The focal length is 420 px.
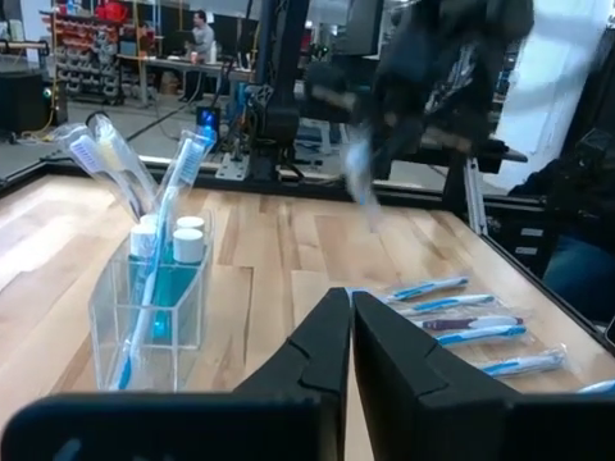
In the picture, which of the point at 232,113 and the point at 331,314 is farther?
the point at 232,113

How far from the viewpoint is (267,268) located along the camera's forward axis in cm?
49.8

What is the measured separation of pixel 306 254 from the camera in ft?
1.799

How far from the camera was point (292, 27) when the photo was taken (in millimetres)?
633

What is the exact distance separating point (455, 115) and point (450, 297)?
203 mm

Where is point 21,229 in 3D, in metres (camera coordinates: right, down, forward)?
(-0.352, -0.001, 0.510)

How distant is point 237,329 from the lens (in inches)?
15.04

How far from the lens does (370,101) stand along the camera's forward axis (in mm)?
402

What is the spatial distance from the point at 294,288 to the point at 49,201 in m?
0.396

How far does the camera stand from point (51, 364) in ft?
1.046

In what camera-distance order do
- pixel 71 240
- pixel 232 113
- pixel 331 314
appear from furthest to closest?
pixel 232 113 > pixel 71 240 > pixel 331 314

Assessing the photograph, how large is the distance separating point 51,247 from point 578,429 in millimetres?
547

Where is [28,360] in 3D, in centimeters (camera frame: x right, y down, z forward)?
(-21.5, 10.1, 31.9)

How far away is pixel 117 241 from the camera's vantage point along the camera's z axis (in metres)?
0.512

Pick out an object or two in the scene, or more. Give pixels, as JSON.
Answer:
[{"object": "holder", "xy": [158, 304]}]

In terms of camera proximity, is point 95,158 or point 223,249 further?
point 223,249

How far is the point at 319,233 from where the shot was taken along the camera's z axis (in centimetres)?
61.6

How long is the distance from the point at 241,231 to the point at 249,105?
22.9cm
